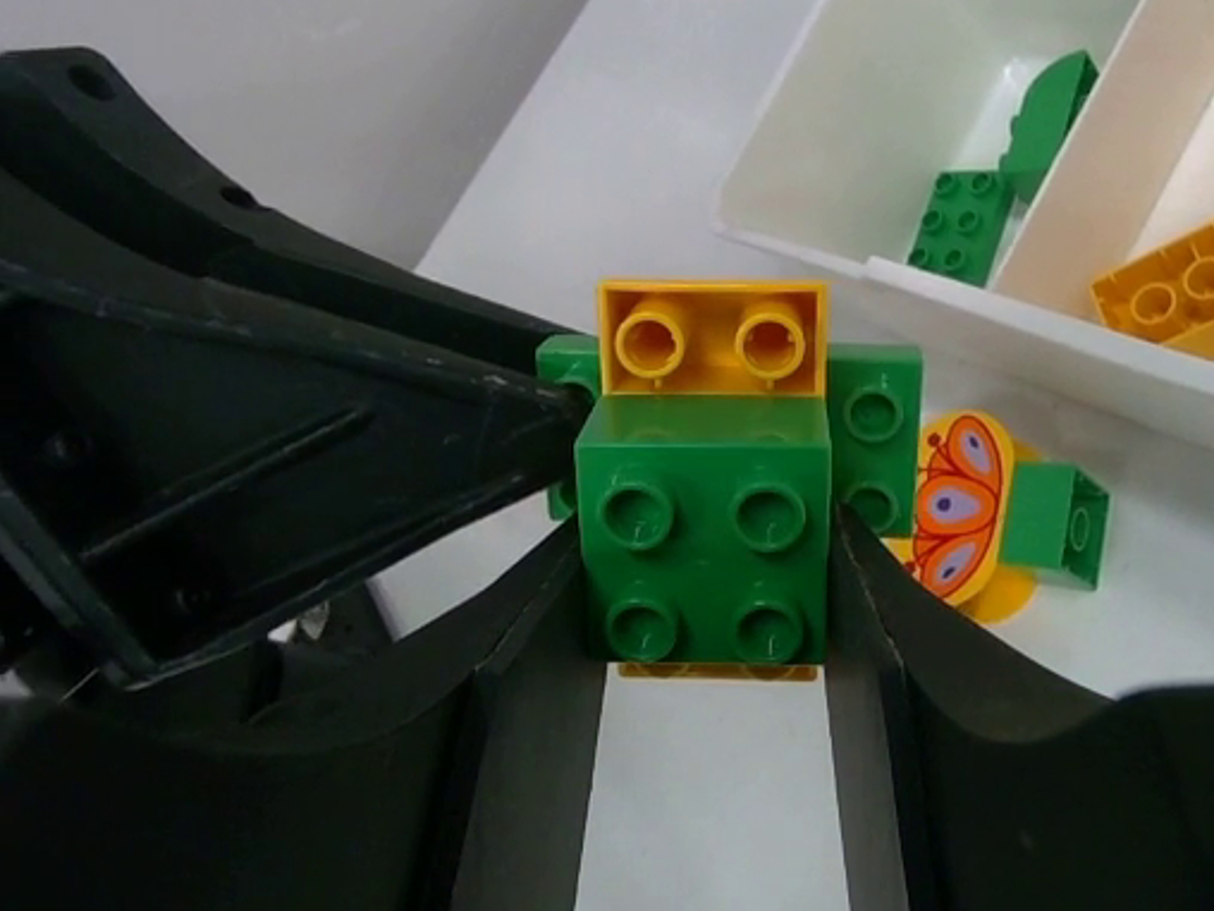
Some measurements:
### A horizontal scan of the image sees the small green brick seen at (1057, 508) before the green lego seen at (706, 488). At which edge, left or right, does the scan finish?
Left

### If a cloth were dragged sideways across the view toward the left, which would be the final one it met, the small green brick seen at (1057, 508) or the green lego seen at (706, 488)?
The green lego

